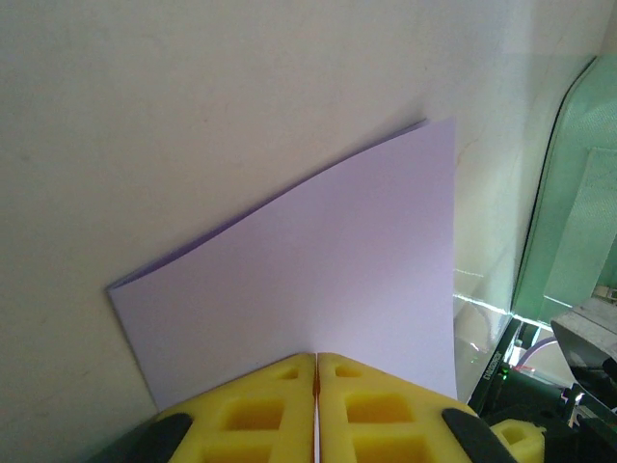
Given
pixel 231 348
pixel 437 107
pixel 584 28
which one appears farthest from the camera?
pixel 584 28

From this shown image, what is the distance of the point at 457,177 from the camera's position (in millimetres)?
151

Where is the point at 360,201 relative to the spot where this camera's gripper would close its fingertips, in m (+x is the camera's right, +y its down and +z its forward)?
(0.011, -0.042, 0.000)

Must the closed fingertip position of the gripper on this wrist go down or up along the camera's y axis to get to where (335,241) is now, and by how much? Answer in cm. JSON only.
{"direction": "up", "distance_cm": 3.2}

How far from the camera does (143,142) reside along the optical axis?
4.9 centimetres

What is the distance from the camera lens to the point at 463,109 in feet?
0.446

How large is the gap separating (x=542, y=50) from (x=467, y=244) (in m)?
0.116

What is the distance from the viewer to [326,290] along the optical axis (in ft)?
0.306

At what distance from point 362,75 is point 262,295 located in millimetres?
51

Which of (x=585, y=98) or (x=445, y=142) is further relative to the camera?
(x=585, y=98)

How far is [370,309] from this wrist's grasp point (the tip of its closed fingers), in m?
0.030

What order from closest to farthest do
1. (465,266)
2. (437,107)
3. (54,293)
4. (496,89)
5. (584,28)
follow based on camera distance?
(54,293) → (437,107) → (496,89) → (465,266) → (584,28)

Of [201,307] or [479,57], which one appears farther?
[479,57]

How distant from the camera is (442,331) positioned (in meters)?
0.177

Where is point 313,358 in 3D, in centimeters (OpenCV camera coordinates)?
(0.1, 2.9, 8.6)

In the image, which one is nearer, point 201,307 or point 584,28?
point 201,307

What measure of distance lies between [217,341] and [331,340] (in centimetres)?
4.1

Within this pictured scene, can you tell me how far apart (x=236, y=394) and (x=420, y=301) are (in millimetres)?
94

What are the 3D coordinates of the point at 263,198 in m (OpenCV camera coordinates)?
(-0.008, -0.006, 0.069)

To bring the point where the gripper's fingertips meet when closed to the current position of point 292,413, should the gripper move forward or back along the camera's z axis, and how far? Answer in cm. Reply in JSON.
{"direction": "back", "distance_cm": 3.0}

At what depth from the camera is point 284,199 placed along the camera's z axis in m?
0.073

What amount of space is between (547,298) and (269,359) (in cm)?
36.9

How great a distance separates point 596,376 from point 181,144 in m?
0.207

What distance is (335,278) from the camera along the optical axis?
0.311 feet

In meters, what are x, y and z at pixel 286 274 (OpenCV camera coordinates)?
(-0.005, 0.009, 0.079)

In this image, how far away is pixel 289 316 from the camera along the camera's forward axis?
0.278 feet

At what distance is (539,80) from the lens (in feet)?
0.727
